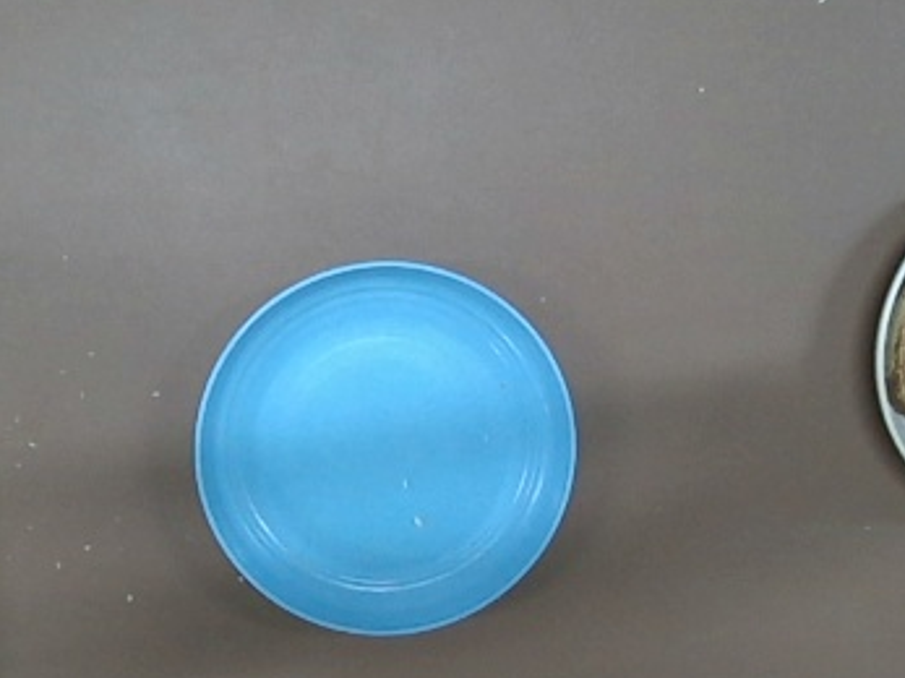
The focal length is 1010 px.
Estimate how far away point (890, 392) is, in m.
0.542
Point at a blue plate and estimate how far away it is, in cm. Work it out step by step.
Location: (387, 421)
Edge pixels: (251, 582), (517, 317)
Size in the image = √((517 − 251)² + (582 − 317)²) = 375 px
Actual size ≈ 19.7 cm
Distance from the camera = focal length × actual size ÷ size in the image = 1010 × 19.7 ÷ 375 = 53.1 cm
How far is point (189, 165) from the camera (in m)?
0.520
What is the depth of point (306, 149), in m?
0.521
